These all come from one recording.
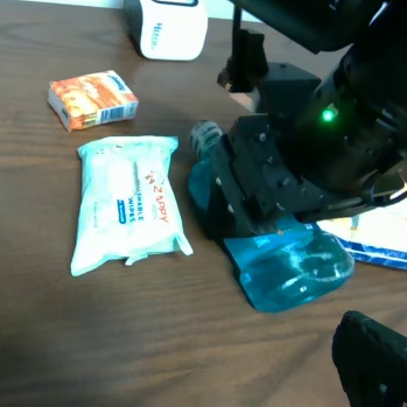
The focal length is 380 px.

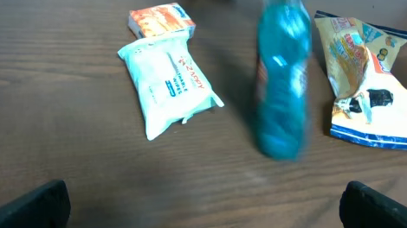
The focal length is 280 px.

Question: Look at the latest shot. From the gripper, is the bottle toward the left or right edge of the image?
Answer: right

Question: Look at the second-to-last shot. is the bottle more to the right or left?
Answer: right

